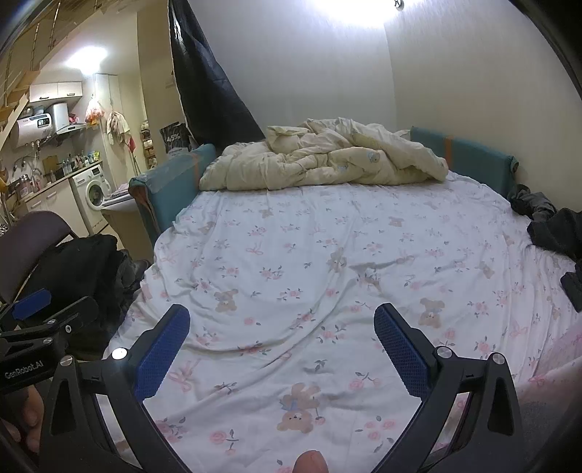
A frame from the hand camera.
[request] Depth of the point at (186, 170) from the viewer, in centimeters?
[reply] Depth: 84.0 cm.
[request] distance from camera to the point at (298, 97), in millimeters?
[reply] 1443 mm.
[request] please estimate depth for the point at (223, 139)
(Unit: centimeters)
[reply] It's 126.3 cm away.
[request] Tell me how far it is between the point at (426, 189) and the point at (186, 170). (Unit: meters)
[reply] My estimate is 1.015 m.
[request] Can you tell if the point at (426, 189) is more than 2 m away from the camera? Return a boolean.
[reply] false
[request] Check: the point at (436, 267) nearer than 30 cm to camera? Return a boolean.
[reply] false
